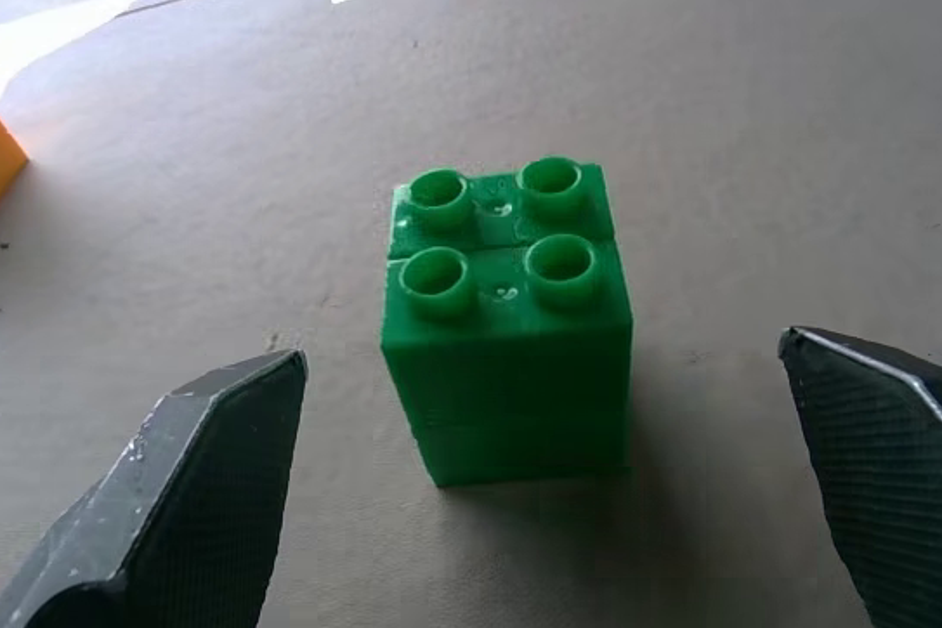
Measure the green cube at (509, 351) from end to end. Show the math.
Actual size ≈ 5.0 cm
Endpoints: (490, 175), (523, 479)
Apparent size = √((523 - 490)² + (479 - 175)²) = 306 px
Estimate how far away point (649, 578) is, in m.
0.10
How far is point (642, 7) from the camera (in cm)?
21.2
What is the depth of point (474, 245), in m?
0.10
